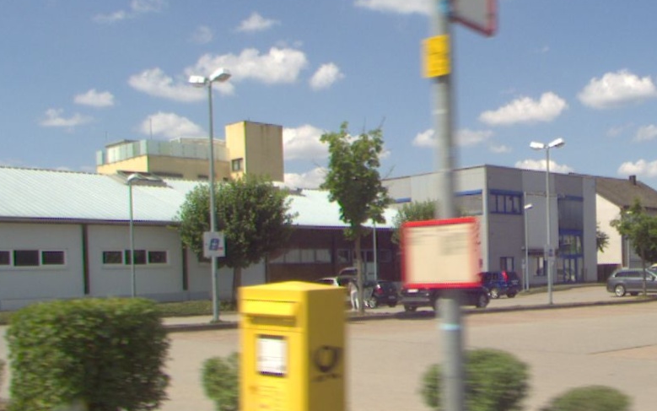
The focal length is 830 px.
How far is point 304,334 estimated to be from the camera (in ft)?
15.4

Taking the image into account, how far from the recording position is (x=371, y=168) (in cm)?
2635

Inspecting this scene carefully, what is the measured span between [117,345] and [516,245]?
58.1m

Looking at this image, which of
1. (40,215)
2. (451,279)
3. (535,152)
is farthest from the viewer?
(40,215)

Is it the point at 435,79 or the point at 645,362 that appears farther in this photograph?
the point at 645,362

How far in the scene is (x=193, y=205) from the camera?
42.3 m

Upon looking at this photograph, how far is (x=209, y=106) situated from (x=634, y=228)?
21.3m

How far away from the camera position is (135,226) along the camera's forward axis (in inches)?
1681

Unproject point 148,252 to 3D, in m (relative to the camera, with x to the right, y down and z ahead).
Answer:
(-8.60, 2.32, 43.04)

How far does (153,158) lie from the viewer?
7284cm

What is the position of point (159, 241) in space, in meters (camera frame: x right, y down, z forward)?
(-8.12, 1.81, 43.49)

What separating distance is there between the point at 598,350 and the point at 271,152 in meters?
63.4

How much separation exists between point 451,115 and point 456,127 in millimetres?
63

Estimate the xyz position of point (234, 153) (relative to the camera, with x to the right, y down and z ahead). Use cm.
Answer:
(-795, -430, 7696)

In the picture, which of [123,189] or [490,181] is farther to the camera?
[490,181]

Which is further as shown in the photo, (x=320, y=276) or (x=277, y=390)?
(x=320, y=276)

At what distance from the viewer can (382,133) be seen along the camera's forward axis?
86.7ft

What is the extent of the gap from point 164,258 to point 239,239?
5884mm

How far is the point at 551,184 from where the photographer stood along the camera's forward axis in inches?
2612

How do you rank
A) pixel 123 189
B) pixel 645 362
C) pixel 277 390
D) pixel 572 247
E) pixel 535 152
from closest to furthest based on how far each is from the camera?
pixel 277 390 < pixel 645 362 < pixel 535 152 < pixel 123 189 < pixel 572 247

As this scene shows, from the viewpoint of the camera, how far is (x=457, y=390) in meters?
4.27

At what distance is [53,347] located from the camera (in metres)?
7.06

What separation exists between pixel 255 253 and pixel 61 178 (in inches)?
550
